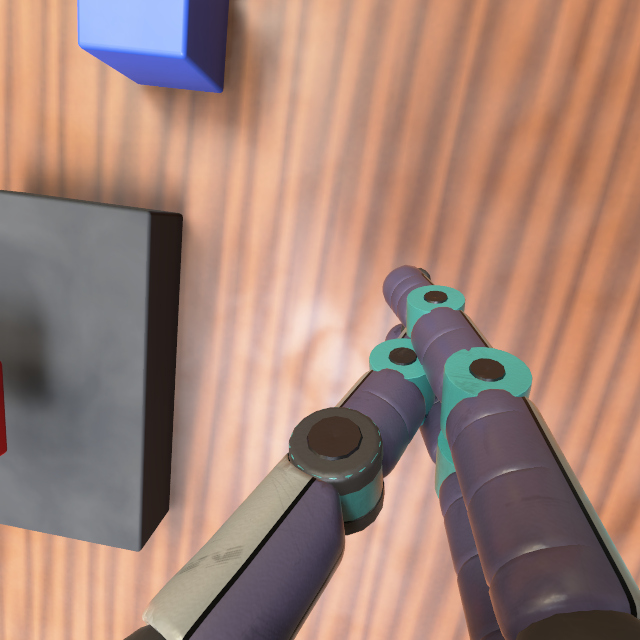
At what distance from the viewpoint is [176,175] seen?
20.7 centimetres

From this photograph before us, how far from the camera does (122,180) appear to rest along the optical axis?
0.692ft

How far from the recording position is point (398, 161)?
19.4cm

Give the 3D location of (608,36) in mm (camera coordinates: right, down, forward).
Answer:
(123, -121, 174)

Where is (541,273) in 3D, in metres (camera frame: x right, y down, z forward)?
(0.108, -0.023, 0.198)

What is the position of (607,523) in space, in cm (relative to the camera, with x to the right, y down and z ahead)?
(15.8, 11.1, 22.3)

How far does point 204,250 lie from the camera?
8.43 inches

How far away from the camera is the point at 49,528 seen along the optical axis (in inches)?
8.74

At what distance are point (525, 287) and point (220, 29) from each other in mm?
185

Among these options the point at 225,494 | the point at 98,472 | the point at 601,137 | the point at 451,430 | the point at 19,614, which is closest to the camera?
the point at 451,430

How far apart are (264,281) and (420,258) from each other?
0.08m

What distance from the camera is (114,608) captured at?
0.28 meters

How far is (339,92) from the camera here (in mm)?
190

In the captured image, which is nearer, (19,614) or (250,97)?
(250,97)

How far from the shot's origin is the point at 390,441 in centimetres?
7.8

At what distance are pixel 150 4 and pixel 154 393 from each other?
16.6cm

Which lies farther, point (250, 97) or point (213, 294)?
point (213, 294)

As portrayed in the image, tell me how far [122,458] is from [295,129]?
0.18m

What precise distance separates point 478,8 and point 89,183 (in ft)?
0.67

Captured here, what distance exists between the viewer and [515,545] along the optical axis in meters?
0.05

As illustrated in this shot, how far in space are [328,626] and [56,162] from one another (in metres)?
0.32

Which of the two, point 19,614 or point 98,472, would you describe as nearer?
point 98,472

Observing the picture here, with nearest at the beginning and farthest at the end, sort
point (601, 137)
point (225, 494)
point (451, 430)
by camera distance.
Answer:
point (451, 430), point (601, 137), point (225, 494)
